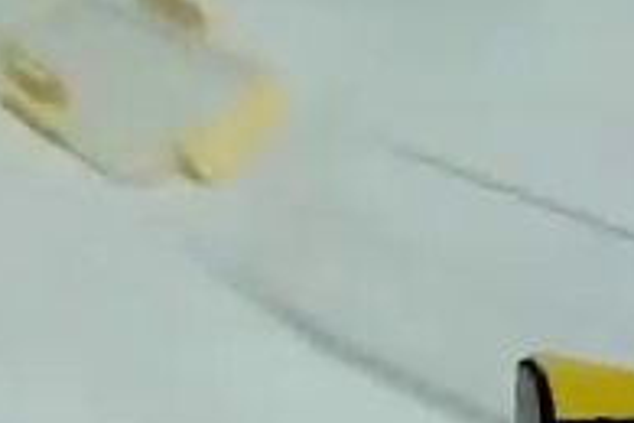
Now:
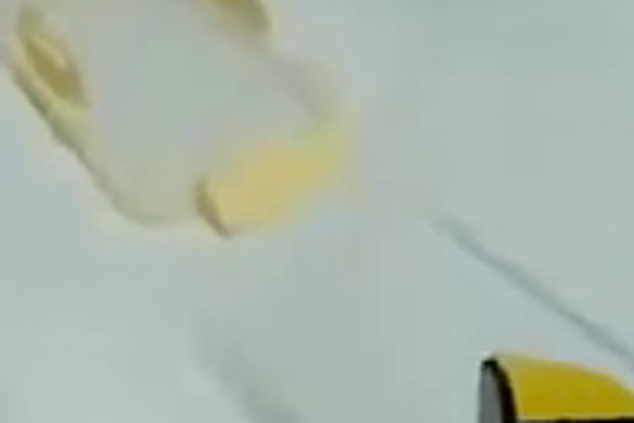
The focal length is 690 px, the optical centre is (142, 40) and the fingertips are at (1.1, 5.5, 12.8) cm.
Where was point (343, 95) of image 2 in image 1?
[286, 67]
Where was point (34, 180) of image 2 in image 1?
[28, 174]
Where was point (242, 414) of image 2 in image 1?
[247, 303]
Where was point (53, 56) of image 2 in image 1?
[33, 73]
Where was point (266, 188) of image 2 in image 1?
[234, 145]
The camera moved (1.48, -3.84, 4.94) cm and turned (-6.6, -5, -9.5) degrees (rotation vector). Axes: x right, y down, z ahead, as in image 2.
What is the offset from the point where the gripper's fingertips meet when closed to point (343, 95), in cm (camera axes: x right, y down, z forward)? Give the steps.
Match in image 1: (286, 67)
Lens distortion: small
With the camera's turn undone = (286, 67) rotated by (6.6, 5, 9.5) degrees = (350, 16)
Shift in y = 16 - 95 = -79 px
Pixels from centre = 16 - 40 = -24 px
Depth = (focal length * move down - pixels from centre * move ahead) / shift = (690 * (-3.84) - (-24) * 4.94) / (-79) = (-2649.6 - (-118.56)) / (-79) = -2531.04 / (-79) = 32.0 cm
Right of the camera ≈ 9.6 cm
Down from the camera ≈ 2.7 cm
From the fingertips = (right, down, depth) - fingertips = (9.6, 2.7, 32.0) - (1.1, 5.5, 12.8) = (8.5, -2.8, 19.2) cm
If I closed now, would that point be between the fingertips? no
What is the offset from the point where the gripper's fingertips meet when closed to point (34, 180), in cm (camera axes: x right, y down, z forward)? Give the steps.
Match in image 1: (28, 174)
Lens distortion: small
With the camera's turn undone = (28, 174) rotated by (6.6, 5, 9.5) degrees = (77, 77)
Shift in y = 77 - 180 = -103 px
Pixels from centre = 77 - 40 = 37 px
Depth = (focal length * move down - pixels from centre * move ahead) / shift = (690 * (-3.84) - 37 * 4.94) / (-103) = (-2649.6 - 182.78) / (-103) = -2832.38 / (-103) = 27.5 cm
Right of the camera ≈ -4.4 cm
Down from the camera ≈ 5.7 cm
From the fingertips = (right, down, depth) - fingertips = (-4.4, 5.7, 27.5) - (1.1, 5.5, 12.8) = (-5.5, 0.2, 14.7) cm
If I closed now, would that point be between the fingertips? no
